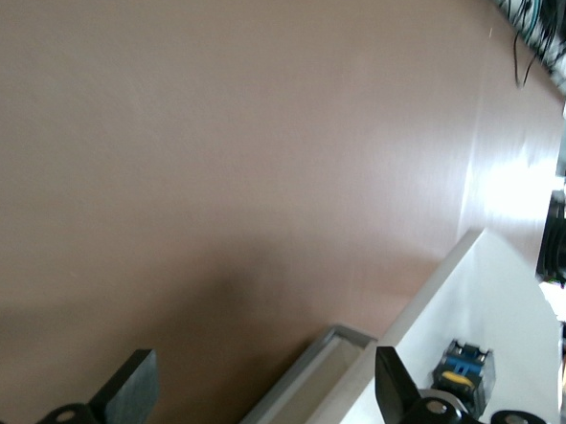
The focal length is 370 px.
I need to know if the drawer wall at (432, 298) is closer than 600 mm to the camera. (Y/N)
Y
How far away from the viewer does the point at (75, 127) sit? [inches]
Estimated at 10.6 in.
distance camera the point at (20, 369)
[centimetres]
I'd say 26.8 cm.
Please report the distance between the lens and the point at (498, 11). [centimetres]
Around 73.7 cm.
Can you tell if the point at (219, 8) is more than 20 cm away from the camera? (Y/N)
Y
